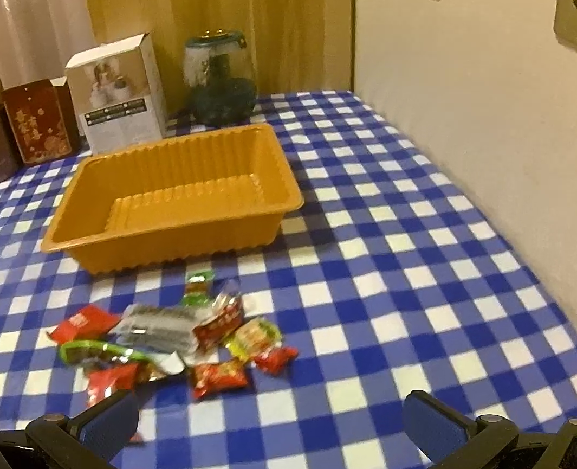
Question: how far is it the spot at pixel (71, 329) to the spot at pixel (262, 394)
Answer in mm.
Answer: 185mm

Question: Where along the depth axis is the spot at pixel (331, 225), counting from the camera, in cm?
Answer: 47cm

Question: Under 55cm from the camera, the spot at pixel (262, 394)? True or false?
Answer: true

